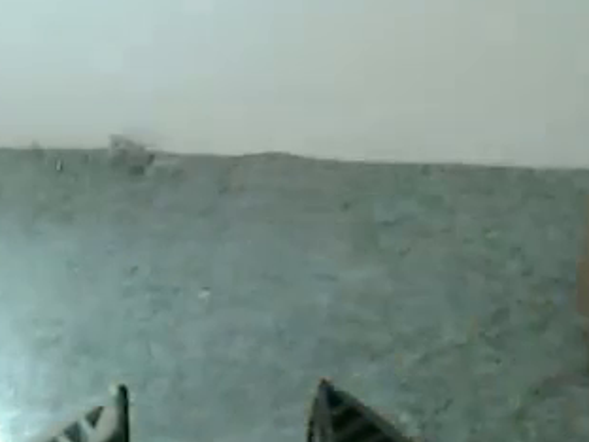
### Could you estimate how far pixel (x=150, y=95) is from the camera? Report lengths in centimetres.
About 64.1 cm

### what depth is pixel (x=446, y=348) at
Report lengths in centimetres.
About 43.6 cm

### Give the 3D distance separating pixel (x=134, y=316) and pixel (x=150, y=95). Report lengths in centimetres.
About 23.8 cm

